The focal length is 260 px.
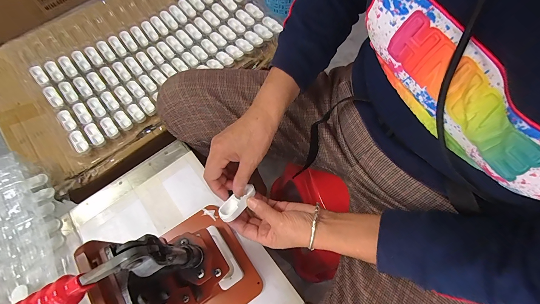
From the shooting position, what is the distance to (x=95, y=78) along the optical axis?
2.133ft

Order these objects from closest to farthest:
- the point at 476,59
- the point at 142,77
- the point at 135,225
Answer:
the point at 476,59, the point at 135,225, the point at 142,77

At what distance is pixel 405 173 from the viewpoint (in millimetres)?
327

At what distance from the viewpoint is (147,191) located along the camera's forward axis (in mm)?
459

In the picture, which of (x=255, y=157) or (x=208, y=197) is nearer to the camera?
(x=255, y=157)

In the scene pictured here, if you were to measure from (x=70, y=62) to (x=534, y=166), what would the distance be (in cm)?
86.6

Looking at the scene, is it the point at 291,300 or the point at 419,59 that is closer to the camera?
the point at 419,59

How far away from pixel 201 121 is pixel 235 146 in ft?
0.466

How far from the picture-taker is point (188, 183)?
0.465 m

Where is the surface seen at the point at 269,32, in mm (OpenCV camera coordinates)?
(-2, -306, 668)

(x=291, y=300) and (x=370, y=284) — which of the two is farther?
(x=291, y=300)

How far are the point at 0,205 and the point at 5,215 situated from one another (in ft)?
0.073

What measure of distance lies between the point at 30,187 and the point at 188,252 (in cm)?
40.0

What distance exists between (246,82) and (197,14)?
0.423 meters

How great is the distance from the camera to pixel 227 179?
1.261ft

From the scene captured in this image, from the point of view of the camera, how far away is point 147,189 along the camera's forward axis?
1.509 ft

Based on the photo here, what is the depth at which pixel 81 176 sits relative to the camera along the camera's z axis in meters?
0.519

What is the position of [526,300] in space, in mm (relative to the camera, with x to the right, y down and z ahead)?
(230, 133, 233)

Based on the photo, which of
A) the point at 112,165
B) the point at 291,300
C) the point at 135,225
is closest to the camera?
the point at 291,300

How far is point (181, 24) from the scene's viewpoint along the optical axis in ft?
2.384

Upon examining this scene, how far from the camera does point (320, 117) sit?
1.388 ft

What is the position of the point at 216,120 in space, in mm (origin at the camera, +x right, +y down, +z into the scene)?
(-94, -55, 452)

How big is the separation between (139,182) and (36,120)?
1.107 feet
